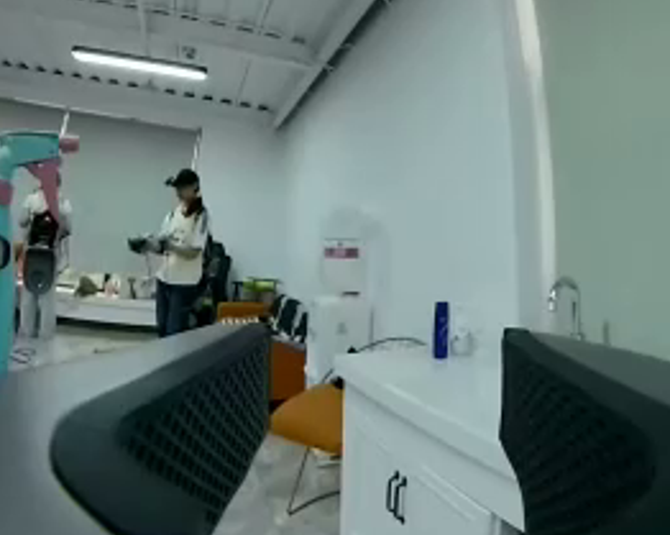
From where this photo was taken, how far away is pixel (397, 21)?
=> I'd say 191.6cm.
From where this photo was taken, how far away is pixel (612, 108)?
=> I'd say 91.8cm.
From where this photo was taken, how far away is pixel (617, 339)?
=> I'd say 97.3cm.
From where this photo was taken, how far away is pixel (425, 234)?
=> I'd say 165.5cm.
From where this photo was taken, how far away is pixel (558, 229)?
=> I'd say 115.5cm.
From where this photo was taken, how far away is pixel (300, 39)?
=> I'd say 289.2cm.
